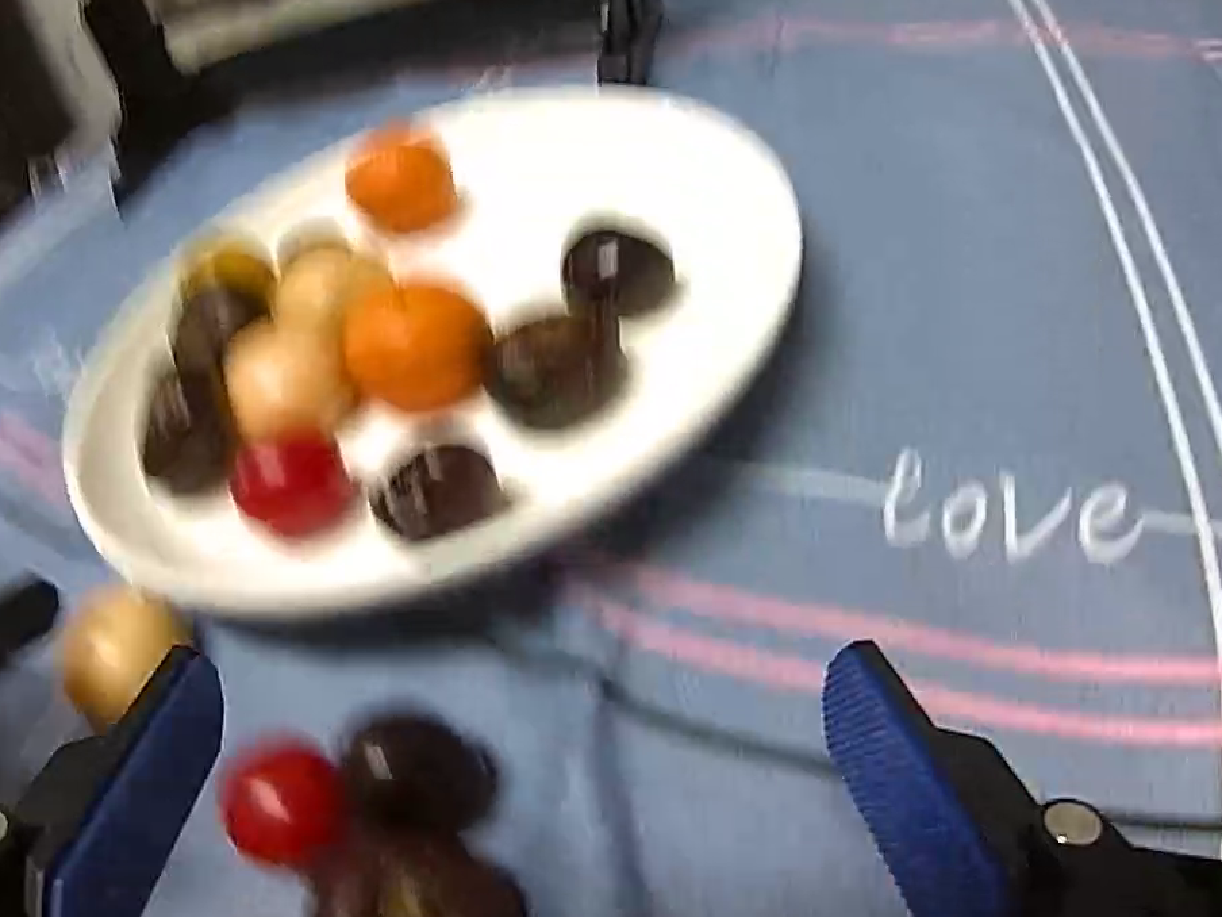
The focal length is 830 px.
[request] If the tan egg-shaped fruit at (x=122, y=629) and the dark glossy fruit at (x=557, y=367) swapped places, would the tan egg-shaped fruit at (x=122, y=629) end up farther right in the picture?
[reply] yes
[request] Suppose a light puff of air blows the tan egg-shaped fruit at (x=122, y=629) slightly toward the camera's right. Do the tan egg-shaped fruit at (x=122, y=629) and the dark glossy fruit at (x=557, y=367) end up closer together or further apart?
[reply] closer together
